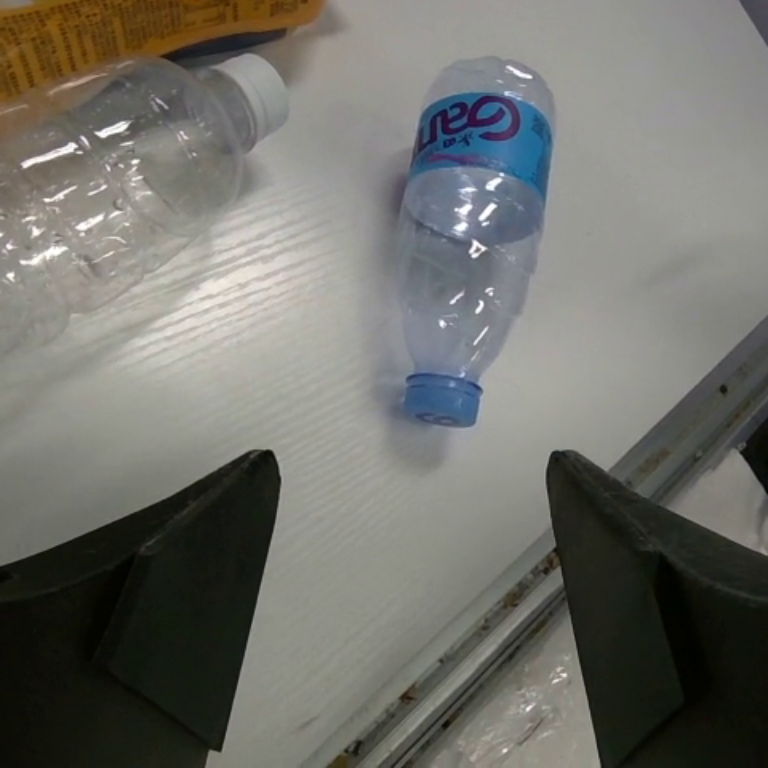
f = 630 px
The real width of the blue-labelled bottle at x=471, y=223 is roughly 5.9 centimetres.
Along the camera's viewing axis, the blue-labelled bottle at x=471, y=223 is 25.8 centimetres out.
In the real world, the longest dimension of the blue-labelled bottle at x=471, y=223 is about 16.0 centimetres.
